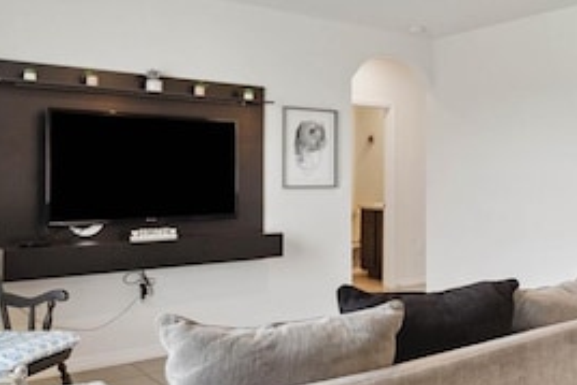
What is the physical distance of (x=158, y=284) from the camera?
4907 millimetres

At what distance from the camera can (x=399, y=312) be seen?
178cm

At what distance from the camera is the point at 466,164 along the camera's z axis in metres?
5.91

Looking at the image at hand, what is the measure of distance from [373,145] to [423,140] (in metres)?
1.03

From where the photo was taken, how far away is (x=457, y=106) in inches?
236

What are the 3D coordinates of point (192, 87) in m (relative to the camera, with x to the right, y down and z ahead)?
(-0.64, -0.74, 4.99)

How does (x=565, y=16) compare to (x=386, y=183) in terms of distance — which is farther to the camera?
(x=386, y=183)

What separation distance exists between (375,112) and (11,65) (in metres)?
5.10

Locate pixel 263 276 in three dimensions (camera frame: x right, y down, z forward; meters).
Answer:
(-0.16, 0.66, 5.34)

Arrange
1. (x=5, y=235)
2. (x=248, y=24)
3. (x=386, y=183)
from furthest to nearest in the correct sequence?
(x=386, y=183)
(x=248, y=24)
(x=5, y=235)

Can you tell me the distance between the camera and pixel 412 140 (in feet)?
25.3

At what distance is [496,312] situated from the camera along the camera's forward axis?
2.00 m

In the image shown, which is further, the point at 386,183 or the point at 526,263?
the point at 386,183

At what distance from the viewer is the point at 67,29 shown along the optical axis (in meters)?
4.61

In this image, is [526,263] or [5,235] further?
[526,263]

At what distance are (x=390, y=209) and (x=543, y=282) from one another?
2764mm

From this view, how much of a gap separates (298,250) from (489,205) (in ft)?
5.58

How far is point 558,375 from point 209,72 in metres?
3.73

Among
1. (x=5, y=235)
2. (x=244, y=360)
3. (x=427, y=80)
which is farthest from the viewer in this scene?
(x=427, y=80)

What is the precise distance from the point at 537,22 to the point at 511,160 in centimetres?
113

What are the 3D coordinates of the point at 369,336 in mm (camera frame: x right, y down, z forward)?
(213, 372, 1712)

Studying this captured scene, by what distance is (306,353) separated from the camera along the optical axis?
1.64 m

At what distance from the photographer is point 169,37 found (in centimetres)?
494
